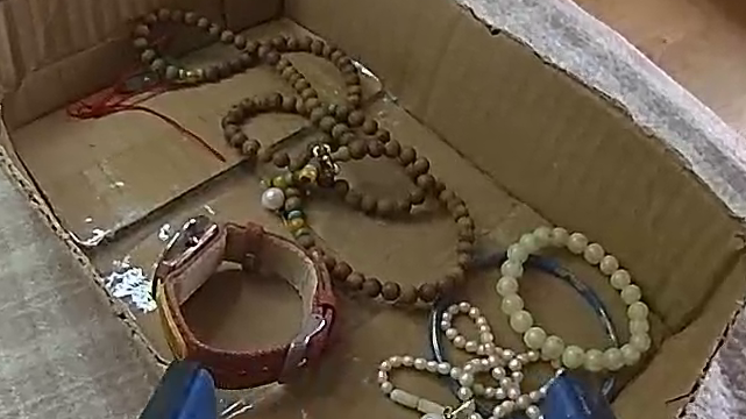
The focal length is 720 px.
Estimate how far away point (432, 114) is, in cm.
31.0
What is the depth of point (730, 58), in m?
1.048
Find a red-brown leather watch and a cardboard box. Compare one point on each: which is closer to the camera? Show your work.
Red-brown leather watch: at (199, 248), depth ≈ 22.6 cm
Cardboard box: at (535, 149), depth ≈ 27.9 cm
Comparison: 22.6 < 27.9
Answer: red-brown leather watch
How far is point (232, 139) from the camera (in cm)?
28.1
